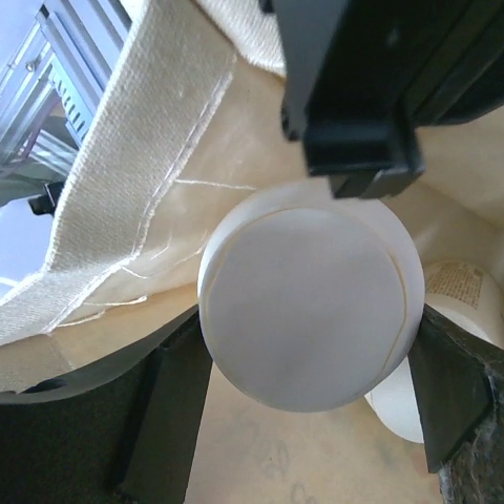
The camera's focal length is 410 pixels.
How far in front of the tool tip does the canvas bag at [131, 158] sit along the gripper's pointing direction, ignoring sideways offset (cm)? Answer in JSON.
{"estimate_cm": 1.0}
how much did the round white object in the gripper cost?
can't tell from the photo
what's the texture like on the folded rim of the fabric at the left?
it has a coarse, woven texture.
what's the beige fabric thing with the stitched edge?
looks like a canvas bag
